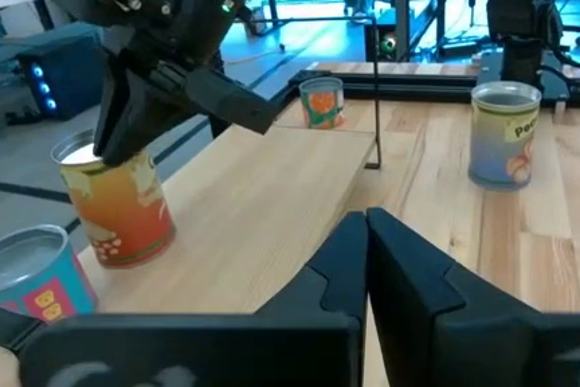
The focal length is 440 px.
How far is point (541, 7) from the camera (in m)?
0.582
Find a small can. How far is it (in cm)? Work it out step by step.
Location: (117, 192)
Edges: (78, 212), (158, 177)
Size in the image = √((158 − 78)² + (212 − 177)²) = 87 px
True size ≈ 6.5 cm
Distance = focal length × true size / size in the image = 440 × 6.5 / 87 = 32.9 cm
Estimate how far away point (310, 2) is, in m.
4.212
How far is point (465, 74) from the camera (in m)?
0.744
